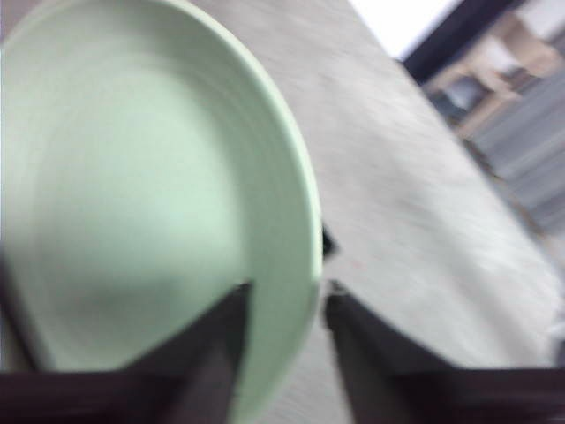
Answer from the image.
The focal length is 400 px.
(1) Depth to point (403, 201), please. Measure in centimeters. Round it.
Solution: Roughly 55 centimeters from the viewpoint.
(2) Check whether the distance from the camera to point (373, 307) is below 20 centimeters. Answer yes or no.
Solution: No.
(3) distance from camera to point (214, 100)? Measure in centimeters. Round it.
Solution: About 16 centimeters from the camera.
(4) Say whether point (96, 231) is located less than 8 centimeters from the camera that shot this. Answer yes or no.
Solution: No.
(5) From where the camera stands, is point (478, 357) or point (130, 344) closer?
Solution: The closer one is point (130, 344).
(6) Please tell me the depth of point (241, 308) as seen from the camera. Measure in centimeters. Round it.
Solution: Depth: 12 centimeters.
